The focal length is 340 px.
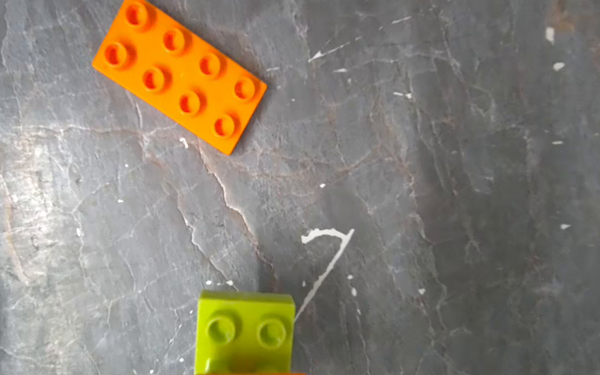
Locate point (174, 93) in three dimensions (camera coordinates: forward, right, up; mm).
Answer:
(134, -51, 35)

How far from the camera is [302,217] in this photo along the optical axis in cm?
15.8

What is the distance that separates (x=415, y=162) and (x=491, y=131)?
0.040 m

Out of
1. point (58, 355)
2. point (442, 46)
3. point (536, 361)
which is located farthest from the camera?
point (536, 361)

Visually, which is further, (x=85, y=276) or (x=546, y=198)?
(x=546, y=198)

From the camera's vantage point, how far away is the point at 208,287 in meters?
0.149

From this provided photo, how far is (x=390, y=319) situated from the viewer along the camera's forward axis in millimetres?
170

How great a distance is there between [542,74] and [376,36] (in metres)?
0.083

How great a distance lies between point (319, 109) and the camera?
158mm

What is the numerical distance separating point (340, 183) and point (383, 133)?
29 mm

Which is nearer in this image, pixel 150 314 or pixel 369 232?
pixel 150 314

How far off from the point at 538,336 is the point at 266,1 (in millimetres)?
203

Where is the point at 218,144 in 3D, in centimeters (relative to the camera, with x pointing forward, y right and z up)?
(13.8, -3.4, 1.6)

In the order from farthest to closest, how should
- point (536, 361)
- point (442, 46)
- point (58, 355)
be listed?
point (536, 361)
point (442, 46)
point (58, 355)

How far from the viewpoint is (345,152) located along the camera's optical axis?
161mm

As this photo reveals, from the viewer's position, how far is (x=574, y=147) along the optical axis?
18.7cm

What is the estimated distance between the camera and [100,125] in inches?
5.39

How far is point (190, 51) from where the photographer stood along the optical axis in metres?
0.136

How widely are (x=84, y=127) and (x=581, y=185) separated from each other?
23.5cm

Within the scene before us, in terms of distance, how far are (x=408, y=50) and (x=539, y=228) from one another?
10.5 centimetres

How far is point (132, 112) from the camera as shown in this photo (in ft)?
0.458

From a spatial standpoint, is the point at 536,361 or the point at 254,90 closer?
the point at 254,90

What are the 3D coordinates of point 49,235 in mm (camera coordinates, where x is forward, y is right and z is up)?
(133, -108, -19)
